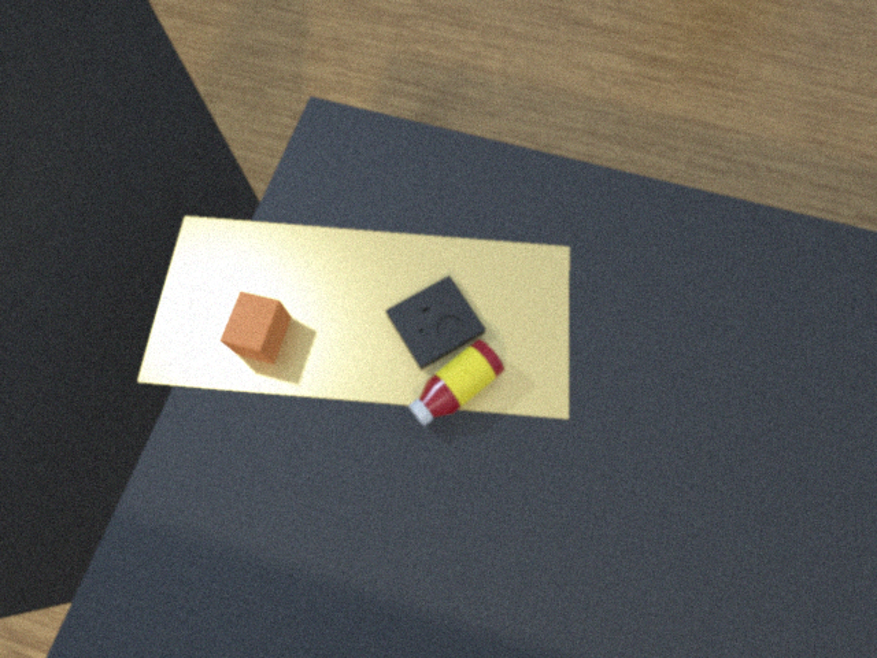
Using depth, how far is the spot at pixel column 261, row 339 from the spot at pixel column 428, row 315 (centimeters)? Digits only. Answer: 20.3
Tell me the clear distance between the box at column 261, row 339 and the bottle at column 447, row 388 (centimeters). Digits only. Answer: 18.0
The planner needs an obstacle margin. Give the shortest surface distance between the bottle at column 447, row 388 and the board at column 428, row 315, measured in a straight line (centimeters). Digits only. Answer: 1.0
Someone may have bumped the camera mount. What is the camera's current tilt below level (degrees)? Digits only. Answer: 70
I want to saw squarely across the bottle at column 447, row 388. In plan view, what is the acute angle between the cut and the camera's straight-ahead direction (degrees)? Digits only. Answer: 39
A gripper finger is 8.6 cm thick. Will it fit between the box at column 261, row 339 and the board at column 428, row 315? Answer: Yes.
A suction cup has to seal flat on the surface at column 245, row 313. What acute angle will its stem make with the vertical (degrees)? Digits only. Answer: 0
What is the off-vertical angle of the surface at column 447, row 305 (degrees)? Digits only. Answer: 90
